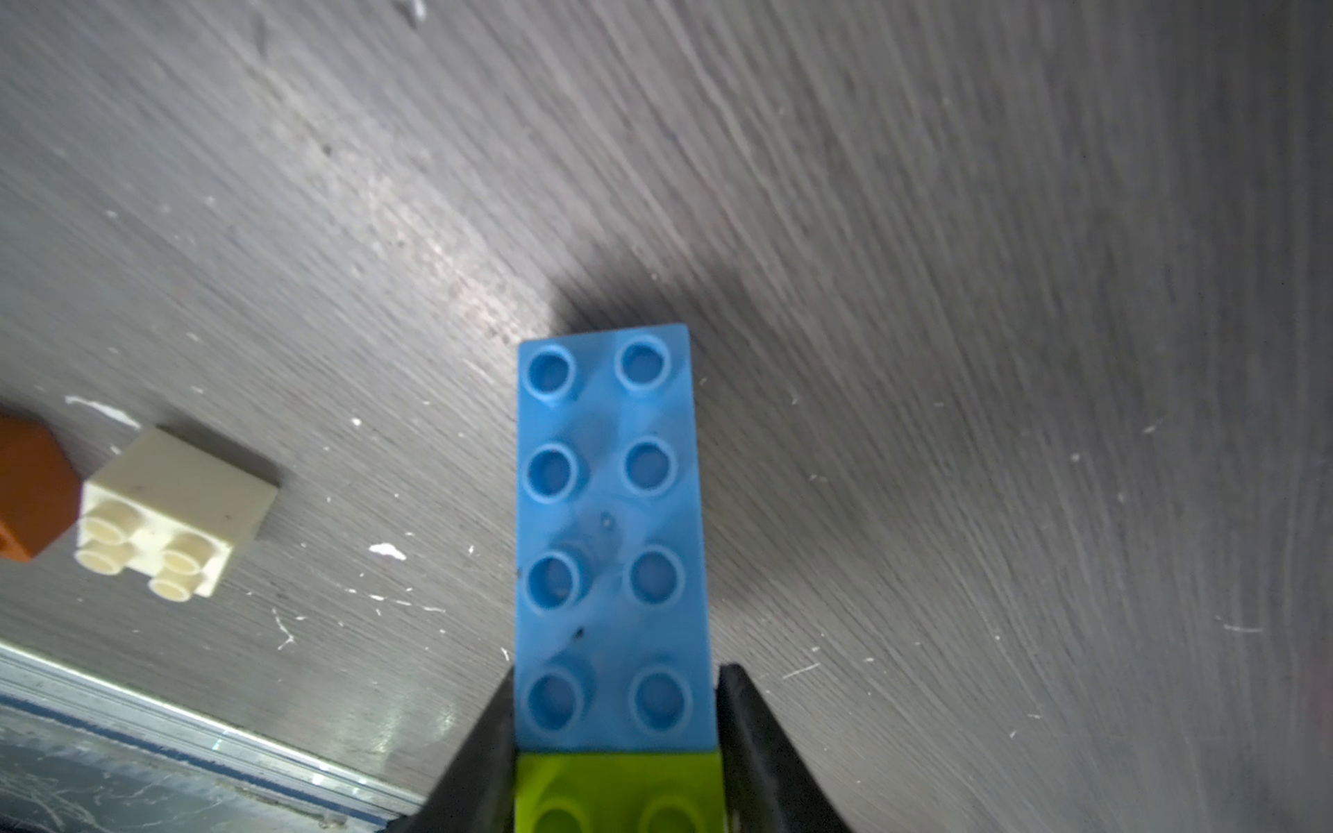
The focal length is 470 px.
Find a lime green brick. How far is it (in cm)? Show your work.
Location: (613, 788)
Opposite edges: (514, 791), (723, 791)
Size in pixels = 723 - 514 = 209 px
True size ≈ 2.9 cm
Depth = focal length · true size / size in pixels = 470 · 2.9 / 209 = 6.5 cm
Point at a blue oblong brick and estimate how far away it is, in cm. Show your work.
Location: (613, 505)
Opposite edges: (517, 549), (702, 537)
Size in pixels = √((702 - 517)² + (549 - 537)²) = 185 px
True size ≈ 2.8 cm
Depth = focal length · true size / size in pixels = 470 · 2.8 / 185 = 7.1 cm
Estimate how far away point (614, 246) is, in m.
0.086
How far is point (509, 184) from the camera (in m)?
0.080
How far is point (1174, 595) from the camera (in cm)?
13.8
